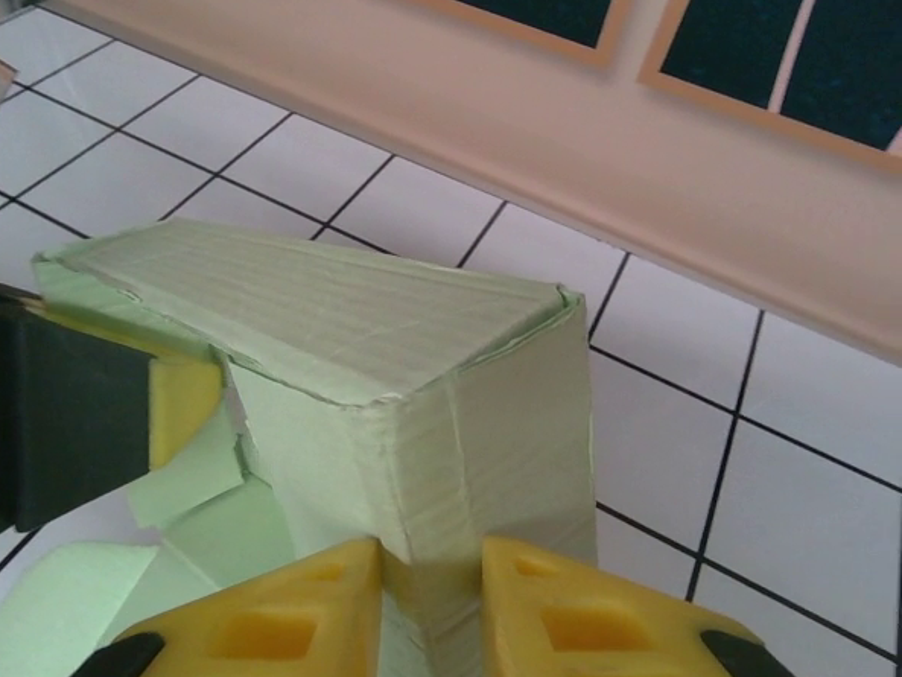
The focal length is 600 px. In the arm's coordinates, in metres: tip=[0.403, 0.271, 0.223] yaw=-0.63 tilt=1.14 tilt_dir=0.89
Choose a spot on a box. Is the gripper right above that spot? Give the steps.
Box: at (387, 344)
Going straight down, the gripper lands at: (428, 571)
Gap right in the image ~ -0.007 m
Gap up in the image ~ 0.026 m
Image right, in the arm's axes = (cos(yaw), sin(yaw)) = (cos(-0.63), sin(-0.63)) = (0.808, -0.589)
Image up, in the arm's axes = (-sin(yaw), cos(yaw)) = (0.589, 0.808)
Move = gap right * image right + gap up * image up = -0.007 * (0.808, -0.589) + 0.026 * (0.589, 0.808) = (0.010, 0.025) m
New position = tip + move = (0.403, 0.271) + (0.010, 0.025) = (0.413, 0.296) m
Distance to move = sqrt(0.010**2 + 0.025**2) = 0.027 m
Lined up (within 0.02 m)? 0.027 >= 0.02, so no
